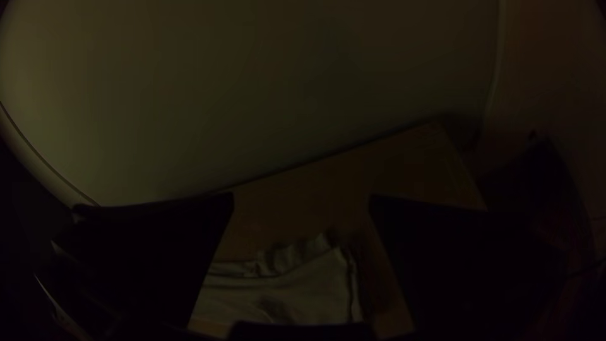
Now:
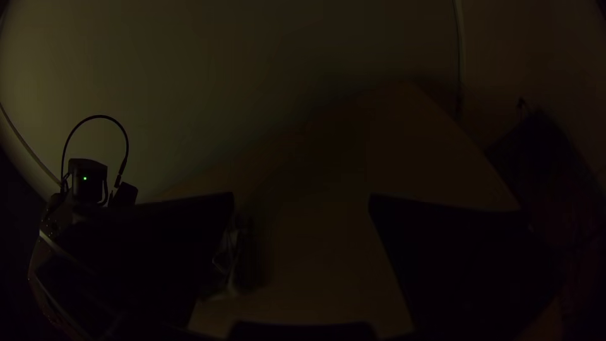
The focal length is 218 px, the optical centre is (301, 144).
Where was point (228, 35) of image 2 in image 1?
[261, 65]
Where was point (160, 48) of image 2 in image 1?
[179, 71]
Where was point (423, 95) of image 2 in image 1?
[452, 147]
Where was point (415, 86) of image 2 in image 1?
[446, 135]
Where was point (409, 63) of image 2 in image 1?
[441, 103]
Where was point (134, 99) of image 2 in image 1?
[148, 119]
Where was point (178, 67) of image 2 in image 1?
[201, 94]
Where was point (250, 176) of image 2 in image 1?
[275, 208]
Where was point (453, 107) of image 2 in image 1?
[471, 140]
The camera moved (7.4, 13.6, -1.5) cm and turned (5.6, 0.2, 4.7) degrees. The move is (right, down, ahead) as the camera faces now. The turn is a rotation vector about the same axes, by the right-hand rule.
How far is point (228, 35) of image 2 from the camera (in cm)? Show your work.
In image 1: (261, 65)
Lens distortion: too large to triangulate
Estimated depth ≈ 41.9 cm
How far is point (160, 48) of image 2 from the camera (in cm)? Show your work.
In image 1: (179, 71)
Lens distortion: too large to triangulate
Estimated depth ≈ 39.5 cm
